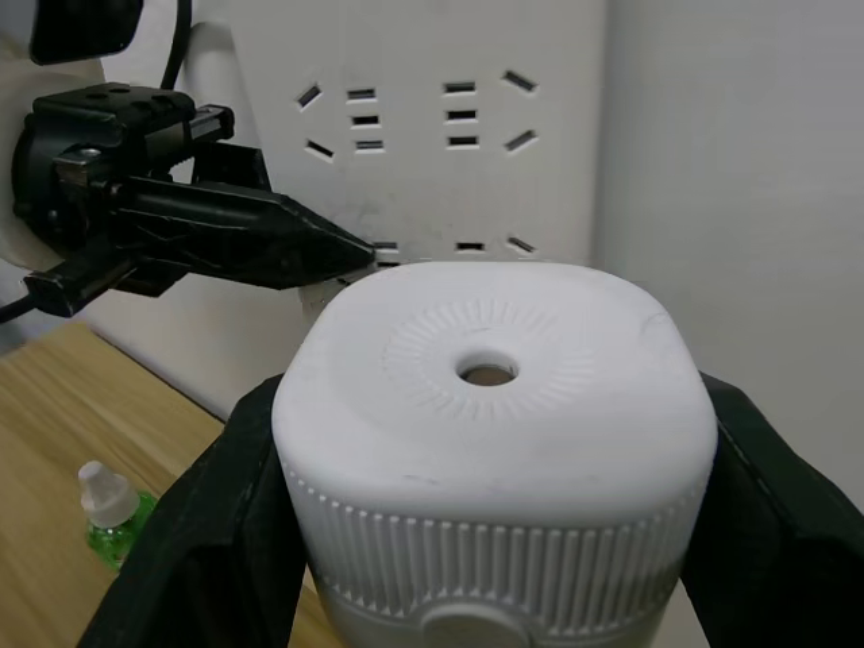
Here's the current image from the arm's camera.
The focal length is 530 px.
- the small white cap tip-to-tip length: 0.045m
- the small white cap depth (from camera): 0.342m
